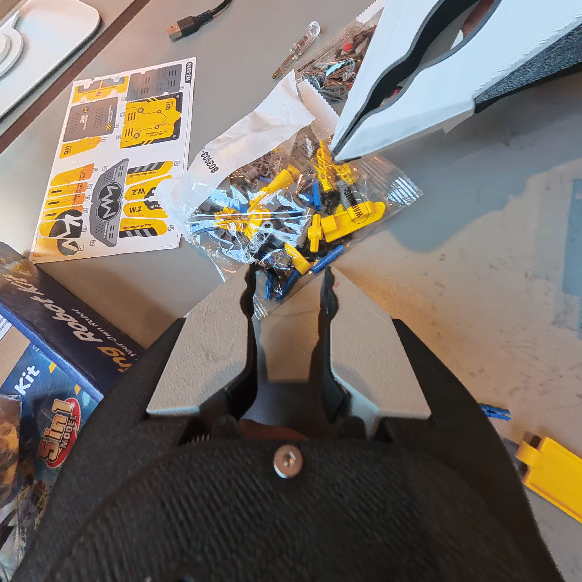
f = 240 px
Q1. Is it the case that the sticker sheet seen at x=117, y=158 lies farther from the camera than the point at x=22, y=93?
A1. no

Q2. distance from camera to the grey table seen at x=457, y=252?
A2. 5.8 in

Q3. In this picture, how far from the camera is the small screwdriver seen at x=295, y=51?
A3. 8.0 in

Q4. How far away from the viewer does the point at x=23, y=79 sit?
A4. 9.8 in

